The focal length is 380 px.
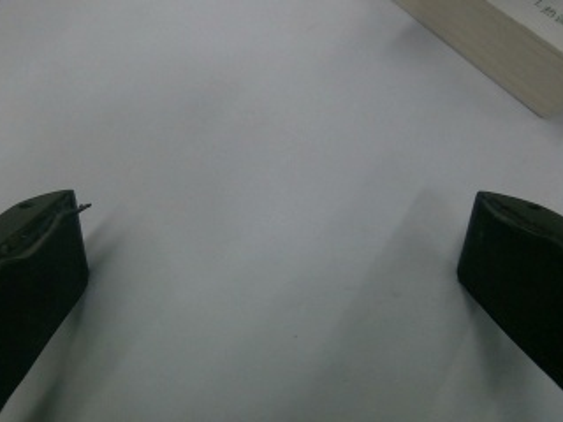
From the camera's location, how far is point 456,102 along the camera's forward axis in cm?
12.2

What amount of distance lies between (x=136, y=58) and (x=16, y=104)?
0.04m

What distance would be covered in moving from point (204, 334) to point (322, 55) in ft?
0.30

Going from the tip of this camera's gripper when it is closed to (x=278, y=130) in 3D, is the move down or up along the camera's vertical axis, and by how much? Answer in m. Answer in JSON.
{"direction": "up", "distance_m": 0.019}

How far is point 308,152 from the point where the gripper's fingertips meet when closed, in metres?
0.02

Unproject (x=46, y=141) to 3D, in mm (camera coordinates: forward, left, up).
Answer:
(104, 68, 20)

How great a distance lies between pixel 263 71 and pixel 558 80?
0.08 metres

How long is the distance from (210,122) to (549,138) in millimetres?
101

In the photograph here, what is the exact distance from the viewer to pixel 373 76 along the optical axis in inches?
4.84

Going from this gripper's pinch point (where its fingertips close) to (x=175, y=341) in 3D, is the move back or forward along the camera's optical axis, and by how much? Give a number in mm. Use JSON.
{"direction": "back", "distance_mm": 20}

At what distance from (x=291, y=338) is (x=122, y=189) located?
59mm

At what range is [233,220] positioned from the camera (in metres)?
0.10

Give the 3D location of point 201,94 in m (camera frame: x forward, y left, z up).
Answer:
(0.115, 0.025, 0.036)

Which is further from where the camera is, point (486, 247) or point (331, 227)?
point (331, 227)

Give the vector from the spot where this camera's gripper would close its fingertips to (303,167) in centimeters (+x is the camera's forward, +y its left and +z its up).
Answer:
(0.1, -1.1, 0.7)

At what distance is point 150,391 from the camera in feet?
0.27

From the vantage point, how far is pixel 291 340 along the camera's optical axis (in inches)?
3.56

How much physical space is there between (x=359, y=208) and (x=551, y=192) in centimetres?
5.5

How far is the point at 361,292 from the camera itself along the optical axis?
96 millimetres

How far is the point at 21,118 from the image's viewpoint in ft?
0.35

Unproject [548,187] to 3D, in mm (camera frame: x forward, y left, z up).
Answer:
(113, -74, 7)

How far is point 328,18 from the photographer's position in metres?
0.13

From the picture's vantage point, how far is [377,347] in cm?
9.2
